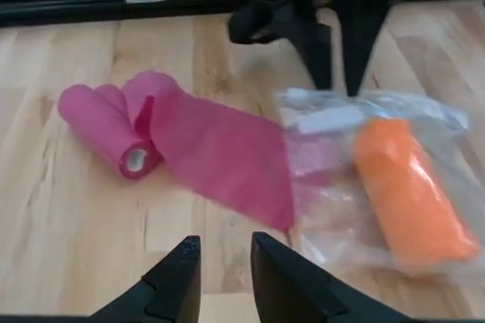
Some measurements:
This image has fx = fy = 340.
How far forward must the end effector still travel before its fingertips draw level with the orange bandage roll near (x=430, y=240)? 8.3 centimeters
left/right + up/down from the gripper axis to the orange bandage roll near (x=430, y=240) Right by 12.7 centimeters / down by 4.0 centimeters
